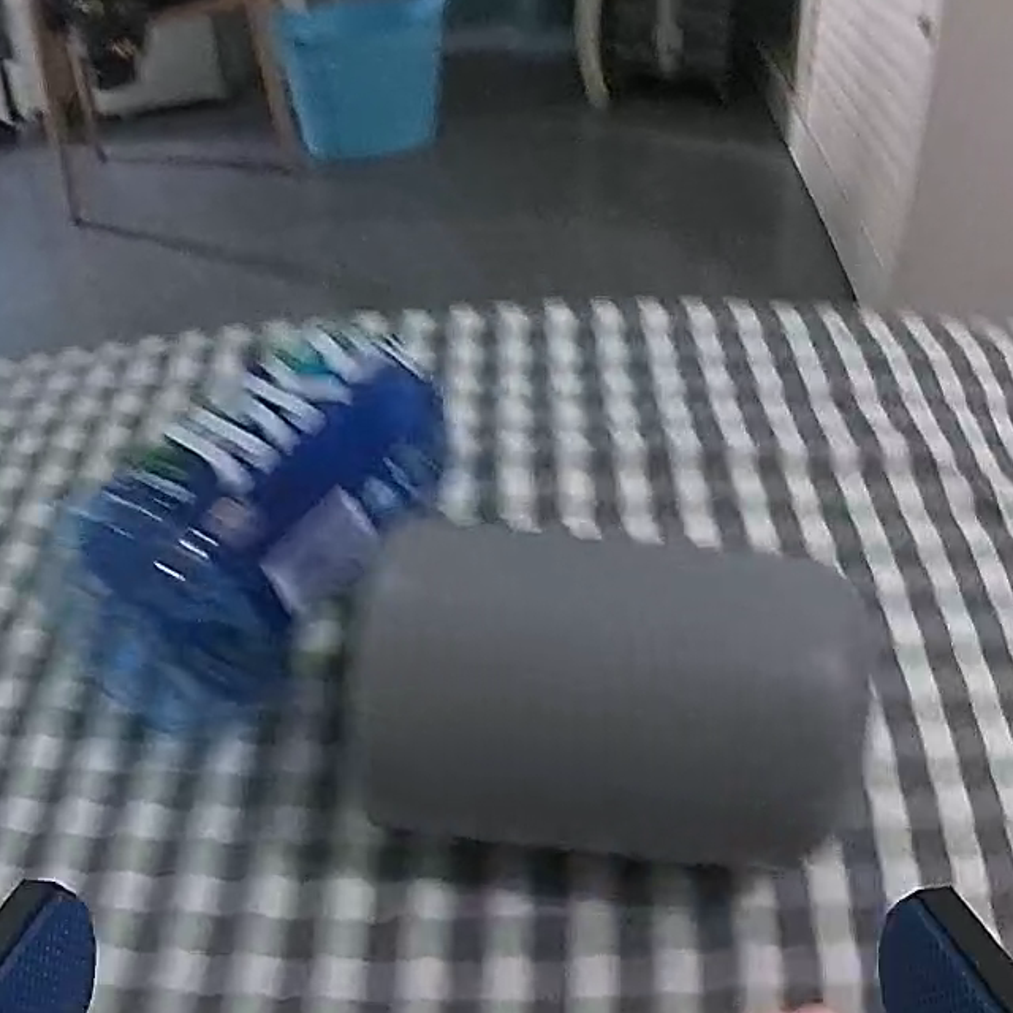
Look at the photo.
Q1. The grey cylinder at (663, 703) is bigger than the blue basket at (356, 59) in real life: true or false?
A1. False.

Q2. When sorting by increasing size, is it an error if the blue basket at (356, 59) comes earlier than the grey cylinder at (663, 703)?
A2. Yes.

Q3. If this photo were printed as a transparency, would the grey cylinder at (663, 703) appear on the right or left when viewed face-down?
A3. Left.

